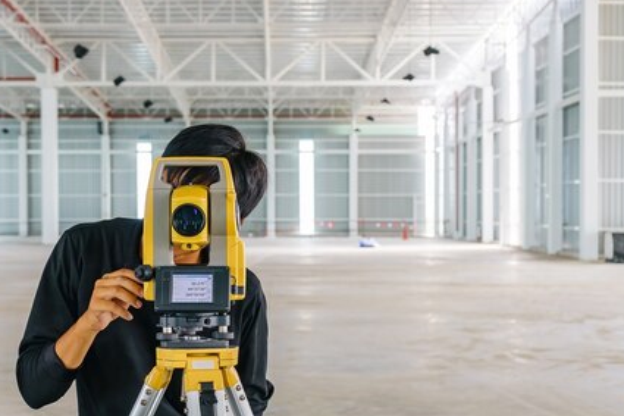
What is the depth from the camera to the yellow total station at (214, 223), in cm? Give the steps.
Opposite edges: (229, 166), (229, 298)
Real span parallel to the image plane ≈ 26.8 cm
Apparent span = 298 − 166 = 132 px
Focal length ≈ 1070 px
Depth = focal length × real span ÷ apparent span = 1070 × 26.8 ÷ 132 = 217.2 cm
